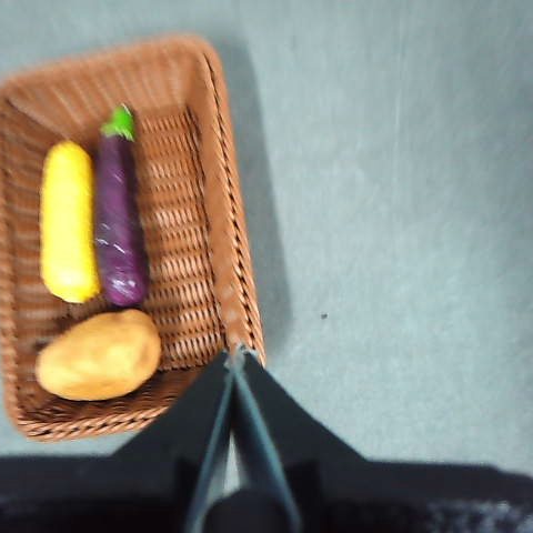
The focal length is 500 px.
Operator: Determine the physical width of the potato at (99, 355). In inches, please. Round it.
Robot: 2
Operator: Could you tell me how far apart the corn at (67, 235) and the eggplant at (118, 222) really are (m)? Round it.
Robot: 0.04
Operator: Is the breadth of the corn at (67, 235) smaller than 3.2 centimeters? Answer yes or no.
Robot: no
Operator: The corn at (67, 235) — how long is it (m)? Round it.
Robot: 0.13
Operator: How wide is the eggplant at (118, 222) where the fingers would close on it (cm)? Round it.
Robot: 3
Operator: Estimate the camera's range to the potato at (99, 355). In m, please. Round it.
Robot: 0.34
